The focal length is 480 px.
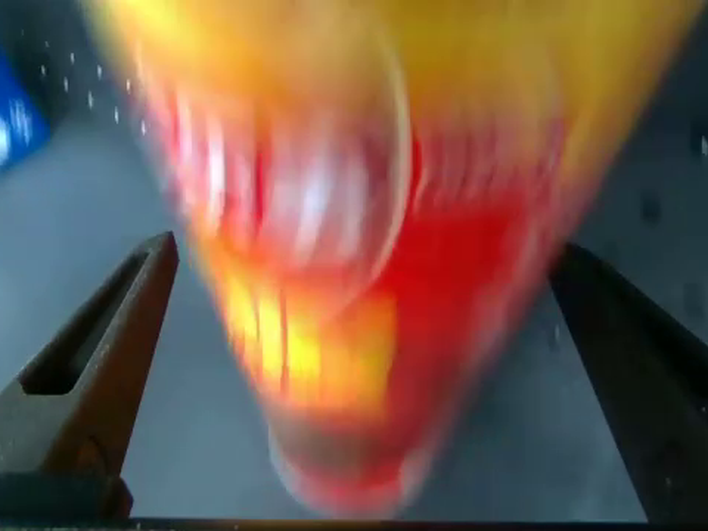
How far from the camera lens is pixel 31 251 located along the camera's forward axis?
0.271 meters

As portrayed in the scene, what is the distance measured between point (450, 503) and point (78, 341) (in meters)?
0.164

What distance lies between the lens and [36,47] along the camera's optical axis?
0.307m

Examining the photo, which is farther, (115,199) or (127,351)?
(115,199)

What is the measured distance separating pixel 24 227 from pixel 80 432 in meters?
0.269

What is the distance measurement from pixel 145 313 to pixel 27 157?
297 millimetres

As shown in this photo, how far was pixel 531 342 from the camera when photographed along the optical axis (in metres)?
0.241

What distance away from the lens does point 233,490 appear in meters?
0.187

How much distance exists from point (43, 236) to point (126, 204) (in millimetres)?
51

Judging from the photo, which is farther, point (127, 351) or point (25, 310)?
point (25, 310)

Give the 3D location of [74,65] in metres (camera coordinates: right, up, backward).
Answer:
(-0.184, 0.132, -0.307)

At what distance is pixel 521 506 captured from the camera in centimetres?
19.8

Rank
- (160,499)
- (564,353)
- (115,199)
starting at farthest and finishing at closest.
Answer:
(115,199)
(564,353)
(160,499)

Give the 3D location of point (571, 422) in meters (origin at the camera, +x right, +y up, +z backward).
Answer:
(0.096, -0.070, -0.218)

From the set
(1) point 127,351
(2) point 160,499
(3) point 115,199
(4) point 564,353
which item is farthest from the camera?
(3) point 115,199

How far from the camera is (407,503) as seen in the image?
0.198 m

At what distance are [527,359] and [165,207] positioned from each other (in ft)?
0.723

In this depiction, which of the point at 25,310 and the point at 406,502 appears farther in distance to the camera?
the point at 25,310

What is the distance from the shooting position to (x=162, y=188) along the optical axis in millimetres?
298

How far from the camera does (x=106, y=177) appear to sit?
30.7 cm

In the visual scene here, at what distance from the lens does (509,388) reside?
0.747ft

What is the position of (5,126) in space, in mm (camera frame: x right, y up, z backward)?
(-206, 82, -273)
